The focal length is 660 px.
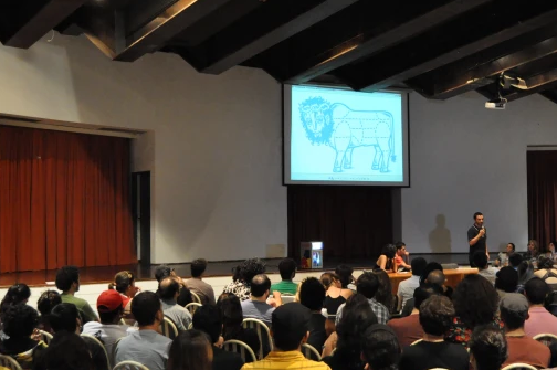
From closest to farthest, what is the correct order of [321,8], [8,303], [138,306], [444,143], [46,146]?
1. [138,306]
2. [8,303]
3. [321,8]
4. [46,146]
5. [444,143]

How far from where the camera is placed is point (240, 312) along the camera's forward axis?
4.05m

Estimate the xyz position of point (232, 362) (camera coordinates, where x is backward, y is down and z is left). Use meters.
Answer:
(-3.22, 0.87, 0.22)

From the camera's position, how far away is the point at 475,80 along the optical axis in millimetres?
10878

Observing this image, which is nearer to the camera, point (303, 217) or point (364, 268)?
point (364, 268)

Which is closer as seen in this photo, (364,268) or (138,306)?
(138,306)

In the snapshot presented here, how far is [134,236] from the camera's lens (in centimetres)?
1168

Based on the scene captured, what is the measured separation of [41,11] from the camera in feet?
24.7

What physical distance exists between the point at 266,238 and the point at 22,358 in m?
8.63

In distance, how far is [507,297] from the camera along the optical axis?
11.6 ft

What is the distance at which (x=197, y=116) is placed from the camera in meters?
11.3

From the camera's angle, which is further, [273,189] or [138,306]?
[273,189]

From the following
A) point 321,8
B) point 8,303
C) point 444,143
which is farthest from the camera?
point 444,143

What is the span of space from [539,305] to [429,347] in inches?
62.3

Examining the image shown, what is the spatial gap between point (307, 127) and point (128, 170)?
322 cm

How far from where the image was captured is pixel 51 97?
9.79 meters

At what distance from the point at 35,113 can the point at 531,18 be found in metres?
6.83

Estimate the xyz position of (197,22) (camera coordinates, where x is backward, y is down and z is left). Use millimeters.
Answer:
(-9052, -2203, 1101)

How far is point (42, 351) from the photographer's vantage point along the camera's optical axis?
9.44 ft

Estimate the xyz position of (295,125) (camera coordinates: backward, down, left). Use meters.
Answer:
(-11.74, -1.05, -0.30)

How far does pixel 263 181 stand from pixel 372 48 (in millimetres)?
3939

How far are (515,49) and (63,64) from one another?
674 cm

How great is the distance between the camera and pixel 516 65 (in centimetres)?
1033
